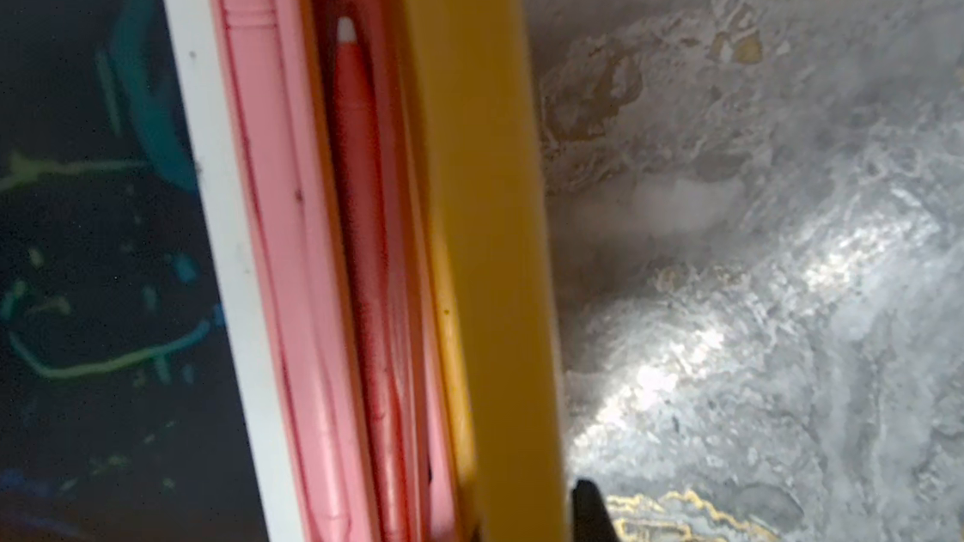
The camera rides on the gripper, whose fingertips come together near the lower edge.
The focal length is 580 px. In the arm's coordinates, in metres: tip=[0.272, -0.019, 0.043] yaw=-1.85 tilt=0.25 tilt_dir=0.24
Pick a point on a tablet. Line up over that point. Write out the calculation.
Tablet: at (20, 366)
Going straight down, the gripper lands at: (575, 394)
Error right in the image ≈ -0.112 m
Error up in the image ≈ 0.010 m
Image right, in the arm's axes = (cos(yaw), sin(yaw)) = (cos(-1.85), sin(-1.85)) = (-0.276, -0.961)
Image up, in the arm's axes = (-sin(yaw), cos(yaw)) = (0.961, -0.276)
Move = error right × image right + error up × image up = -0.112 × (-0.276, -0.961) + 0.010 × (0.961, -0.276) = (0.041, 0.105) m
Goal = tip + move = (0.272, -0.019) + (0.041, 0.105) = (0.313, 0.086) m
Distance to move = √(0.041² + 0.105²) = 0.113 m
Lined up to begin with (within 0.02 m)? 0.113 ≥ 0.02, so no
